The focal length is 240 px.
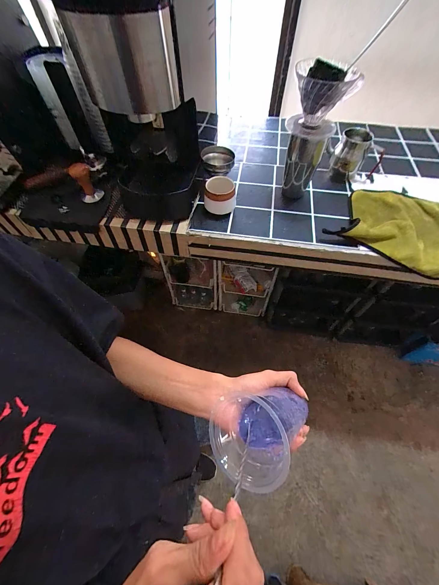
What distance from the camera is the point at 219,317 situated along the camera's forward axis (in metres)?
1.49

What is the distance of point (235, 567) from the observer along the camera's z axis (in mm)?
138

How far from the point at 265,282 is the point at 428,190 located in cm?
70.7

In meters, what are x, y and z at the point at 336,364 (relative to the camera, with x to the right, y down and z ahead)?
(0.664, 0.407, 1.356)

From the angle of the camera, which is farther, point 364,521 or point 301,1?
point 301,1

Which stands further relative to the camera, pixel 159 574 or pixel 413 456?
pixel 413 456

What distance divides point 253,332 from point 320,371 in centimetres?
43.1

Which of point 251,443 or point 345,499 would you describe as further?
point 345,499

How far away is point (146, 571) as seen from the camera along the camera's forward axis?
0.15 m

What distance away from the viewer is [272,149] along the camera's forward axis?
716 millimetres

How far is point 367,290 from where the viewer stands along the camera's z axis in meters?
1.06

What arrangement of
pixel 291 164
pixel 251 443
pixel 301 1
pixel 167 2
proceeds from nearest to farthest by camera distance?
pixel 251 443 → pixel 167 2 → pixel 291 164 → pixel 301 1

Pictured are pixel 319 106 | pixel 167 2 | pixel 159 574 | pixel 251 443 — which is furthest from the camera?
pixel 319 106

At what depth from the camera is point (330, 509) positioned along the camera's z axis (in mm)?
1023

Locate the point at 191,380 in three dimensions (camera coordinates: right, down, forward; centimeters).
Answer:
(-3.7, 11.9, 32.3)

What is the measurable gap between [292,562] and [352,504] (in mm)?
333

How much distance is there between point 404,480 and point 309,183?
1344 millimetres

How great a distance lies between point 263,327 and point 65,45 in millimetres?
1336

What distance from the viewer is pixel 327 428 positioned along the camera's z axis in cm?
118.5

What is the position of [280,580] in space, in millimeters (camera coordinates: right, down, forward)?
(226, 1068, 887)

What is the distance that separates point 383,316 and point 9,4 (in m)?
1.60

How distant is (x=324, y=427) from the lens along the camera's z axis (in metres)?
1.19

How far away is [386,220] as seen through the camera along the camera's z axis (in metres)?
0.56
